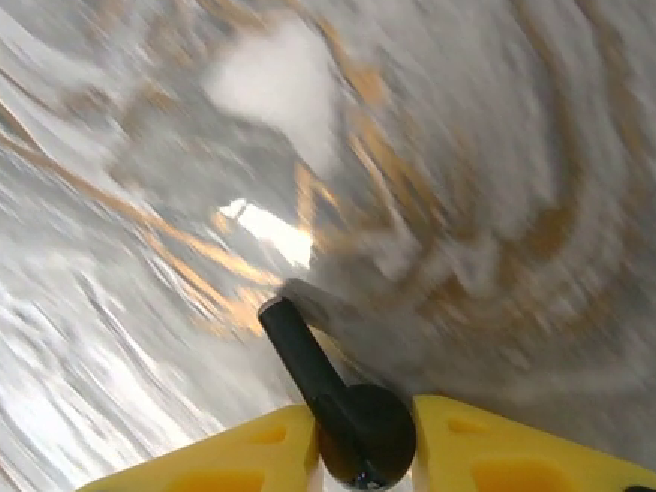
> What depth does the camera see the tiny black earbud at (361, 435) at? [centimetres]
8.7 cm
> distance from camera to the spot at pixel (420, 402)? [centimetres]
8.9 cm
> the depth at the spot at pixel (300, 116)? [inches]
3.2 in
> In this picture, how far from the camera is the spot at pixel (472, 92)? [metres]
0.073 m
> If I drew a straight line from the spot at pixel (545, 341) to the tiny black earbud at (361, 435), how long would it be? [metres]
0.030 m
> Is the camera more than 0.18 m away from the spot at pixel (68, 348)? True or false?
False
